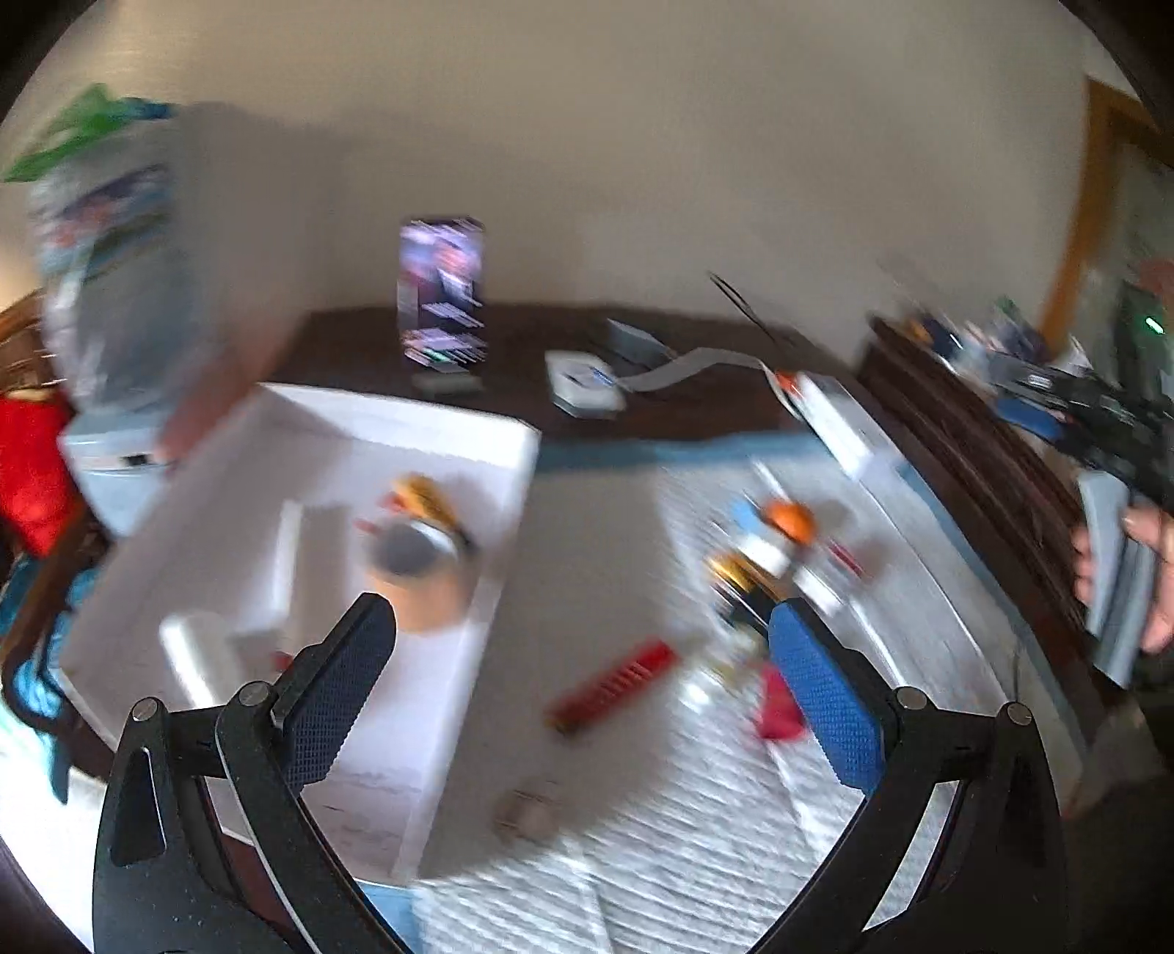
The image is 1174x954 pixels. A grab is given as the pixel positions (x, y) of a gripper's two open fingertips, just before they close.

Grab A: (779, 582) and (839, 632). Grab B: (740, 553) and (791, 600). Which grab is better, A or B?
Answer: A

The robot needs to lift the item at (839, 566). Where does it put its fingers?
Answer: [[796, 569], [847, 614]]

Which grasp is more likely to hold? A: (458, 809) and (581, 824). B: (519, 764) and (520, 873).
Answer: B

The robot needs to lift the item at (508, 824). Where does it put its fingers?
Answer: [[488, 798], [572, 837]]

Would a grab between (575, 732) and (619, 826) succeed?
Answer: No

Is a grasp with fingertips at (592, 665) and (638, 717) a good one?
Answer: Yes

